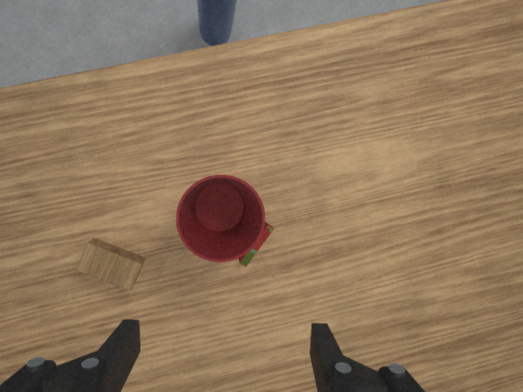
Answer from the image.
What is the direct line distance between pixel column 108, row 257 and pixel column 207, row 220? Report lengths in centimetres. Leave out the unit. 11.8
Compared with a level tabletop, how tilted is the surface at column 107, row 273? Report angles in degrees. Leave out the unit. 0
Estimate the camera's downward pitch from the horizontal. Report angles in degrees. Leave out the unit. 80
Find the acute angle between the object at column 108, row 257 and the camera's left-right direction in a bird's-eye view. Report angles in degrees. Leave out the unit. 25
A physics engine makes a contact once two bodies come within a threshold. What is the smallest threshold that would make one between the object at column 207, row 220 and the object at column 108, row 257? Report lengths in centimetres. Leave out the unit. 6.9
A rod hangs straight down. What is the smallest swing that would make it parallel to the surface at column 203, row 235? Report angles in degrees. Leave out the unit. 10
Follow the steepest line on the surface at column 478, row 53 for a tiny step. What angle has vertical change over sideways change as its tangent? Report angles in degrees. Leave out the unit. 0
